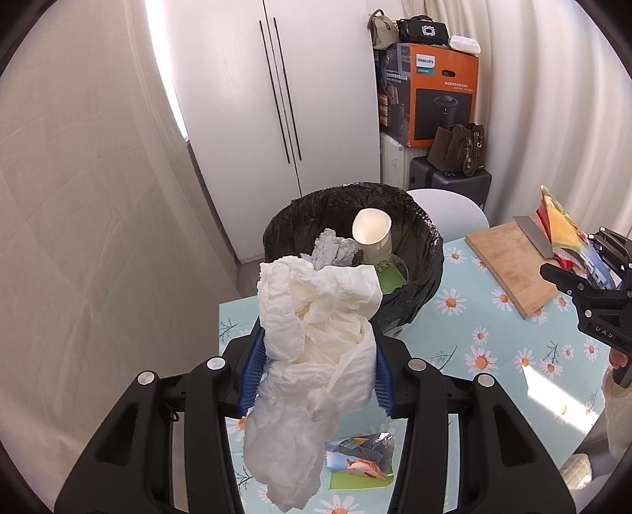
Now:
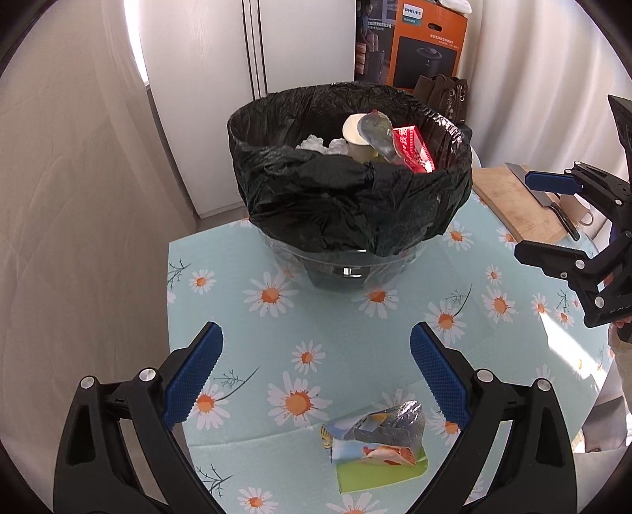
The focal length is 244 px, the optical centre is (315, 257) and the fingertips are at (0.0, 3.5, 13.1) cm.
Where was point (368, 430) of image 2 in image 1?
[350, 448]
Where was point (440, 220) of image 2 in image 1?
[406, 316]
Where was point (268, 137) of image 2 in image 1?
[293, 235]
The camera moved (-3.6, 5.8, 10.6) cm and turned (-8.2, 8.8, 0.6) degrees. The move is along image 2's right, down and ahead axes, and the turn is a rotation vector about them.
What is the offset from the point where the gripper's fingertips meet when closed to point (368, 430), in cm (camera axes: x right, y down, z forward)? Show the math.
Match in image 1: (350, 448)
Lens distortion: large, but it has little effect on this depth
With the camera's turn undone = (350, 448) rotated by (8.2, -8.8, -0.6) degrees = (312, 395)
Shift in x = 312 - 368 = -56 px
Pixels from centre = 312 - 315 = -3 px
Depth = (focal length * move right - pixels from centre * move ahead) / shift = (244 * (-3.6) - (-3) * 10.6) / (-56) = (-878.4 - (-31.8)) / (-56) = -846.6 / (-56) = 15.1 cm
Right of the camera: about 4.1 cm
Down from the camera: about 13.5 cm
Offset = (right, down, depth) - fingertips = (4.1, 13.5, 15.1) - (0.0, 3.5, 13.1) = (4.1, 10.0, 2.0) cm
Between the fingers? no
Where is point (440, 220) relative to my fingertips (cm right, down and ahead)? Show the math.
Match in image 1: (406, 316)
Lens distortion: large, but it has little effect on this depth
With the camera's turn undone = (406, 316) rotated by (8.2, -8.8, -0.6) degrees = (364, 278)
Shift in x = 364 - 440 = -76 px
Pixels from centre = 364 - 315 = 49 px
Depth = (focal length * move right - pixels from centre * move ahead) / shift = (244 * (-3.6) - 49 * 10.6) / (-76) = (-878.4 - 519.4) / (-76) = -1397.8 / (-76) = 18.4 cm
Right of the camera: about 10.5 cm
Down from the camera: about -3.1 cm
Offset = (right, down, depth) - fingertips = (10.5, -3.1, 18.4) - (0.0, 3.5, 13.1) = (10.5, -6.6, 5.3) cm
Between the fingers? no
